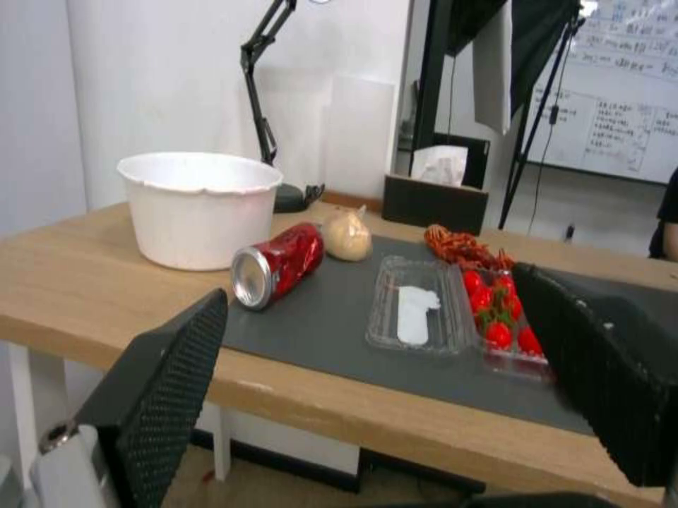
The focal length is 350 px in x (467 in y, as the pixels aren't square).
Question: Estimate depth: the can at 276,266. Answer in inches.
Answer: 15.4 inches.

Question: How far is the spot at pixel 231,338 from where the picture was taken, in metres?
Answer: 0.350 metres.

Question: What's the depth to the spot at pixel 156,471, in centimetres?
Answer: 7.8 centimetres.

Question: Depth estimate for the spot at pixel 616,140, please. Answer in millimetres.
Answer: 2304 millimetres.

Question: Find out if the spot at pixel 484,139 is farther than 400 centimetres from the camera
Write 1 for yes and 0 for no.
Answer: 0

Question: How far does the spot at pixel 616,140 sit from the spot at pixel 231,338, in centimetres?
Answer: 286.8 centimetres.

